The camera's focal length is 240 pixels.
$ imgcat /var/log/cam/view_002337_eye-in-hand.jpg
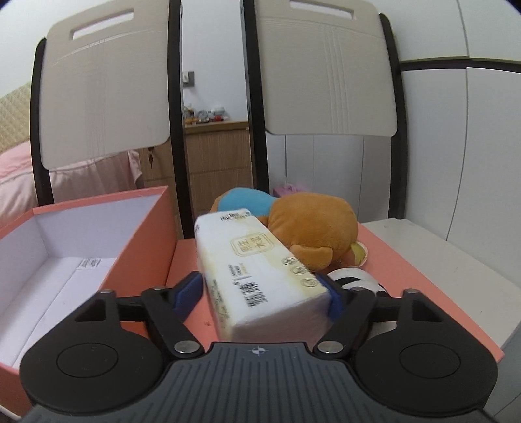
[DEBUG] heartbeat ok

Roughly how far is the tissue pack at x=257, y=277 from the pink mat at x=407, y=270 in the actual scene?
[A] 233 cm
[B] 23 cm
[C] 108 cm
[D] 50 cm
B
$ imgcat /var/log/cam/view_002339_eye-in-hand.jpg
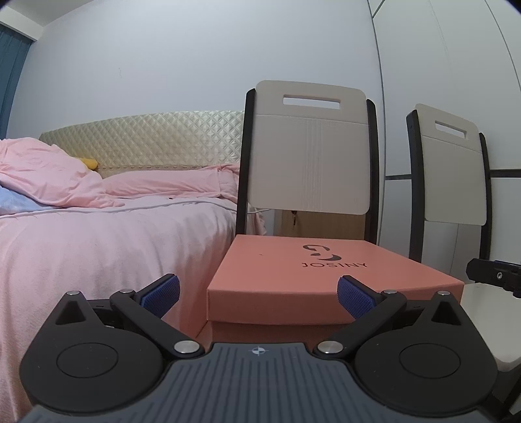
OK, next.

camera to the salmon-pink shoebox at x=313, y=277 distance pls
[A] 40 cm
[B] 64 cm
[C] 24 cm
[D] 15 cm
C
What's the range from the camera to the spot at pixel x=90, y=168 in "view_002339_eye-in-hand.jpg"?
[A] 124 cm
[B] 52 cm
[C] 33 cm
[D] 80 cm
A
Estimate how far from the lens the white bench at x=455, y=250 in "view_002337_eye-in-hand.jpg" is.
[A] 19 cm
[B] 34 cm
B
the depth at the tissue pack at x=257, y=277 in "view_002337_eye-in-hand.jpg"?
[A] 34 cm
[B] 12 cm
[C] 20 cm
B
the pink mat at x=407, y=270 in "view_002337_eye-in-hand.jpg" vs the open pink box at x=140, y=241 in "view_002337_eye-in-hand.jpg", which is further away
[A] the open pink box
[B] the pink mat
B
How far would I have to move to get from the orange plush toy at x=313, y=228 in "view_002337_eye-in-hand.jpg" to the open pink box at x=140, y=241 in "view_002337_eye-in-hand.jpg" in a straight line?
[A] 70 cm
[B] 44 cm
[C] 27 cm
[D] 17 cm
D
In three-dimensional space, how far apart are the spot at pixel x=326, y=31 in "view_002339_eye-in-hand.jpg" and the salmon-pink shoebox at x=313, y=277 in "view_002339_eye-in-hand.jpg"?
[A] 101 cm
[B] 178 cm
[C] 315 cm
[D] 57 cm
B
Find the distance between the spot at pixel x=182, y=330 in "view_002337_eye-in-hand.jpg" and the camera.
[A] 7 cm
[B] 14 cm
A
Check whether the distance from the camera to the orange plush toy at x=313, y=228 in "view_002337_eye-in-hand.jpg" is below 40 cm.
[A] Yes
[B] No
A
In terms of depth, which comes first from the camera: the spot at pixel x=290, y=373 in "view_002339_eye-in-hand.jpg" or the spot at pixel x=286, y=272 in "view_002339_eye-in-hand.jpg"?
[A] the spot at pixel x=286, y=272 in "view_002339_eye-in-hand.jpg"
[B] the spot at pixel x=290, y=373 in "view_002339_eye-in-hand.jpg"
B
